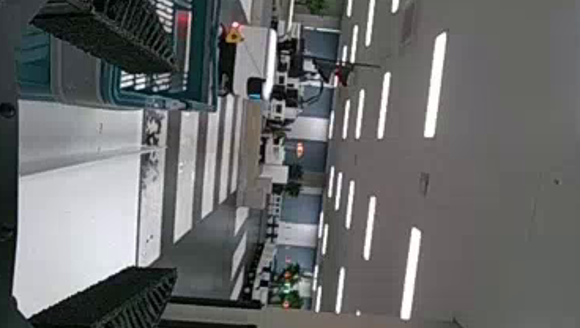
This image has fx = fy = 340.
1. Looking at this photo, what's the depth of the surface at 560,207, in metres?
2.000
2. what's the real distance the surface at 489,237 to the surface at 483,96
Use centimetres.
126.7
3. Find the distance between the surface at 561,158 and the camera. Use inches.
80.0
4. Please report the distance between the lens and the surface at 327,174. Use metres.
12.425
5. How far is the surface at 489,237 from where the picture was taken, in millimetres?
2703
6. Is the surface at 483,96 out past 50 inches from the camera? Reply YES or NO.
YES
